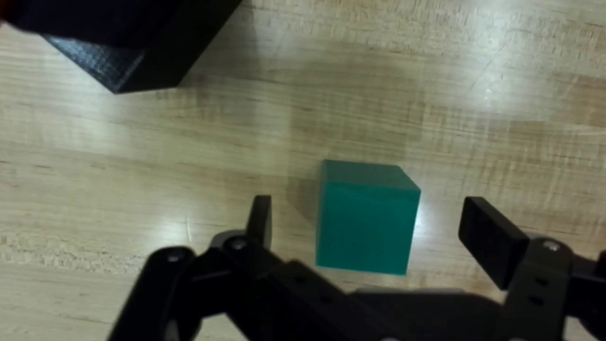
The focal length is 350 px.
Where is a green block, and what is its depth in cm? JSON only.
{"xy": [369, 193], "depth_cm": 15.9}
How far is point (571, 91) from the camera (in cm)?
19.6
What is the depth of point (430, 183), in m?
0.209
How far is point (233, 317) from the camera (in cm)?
11.3
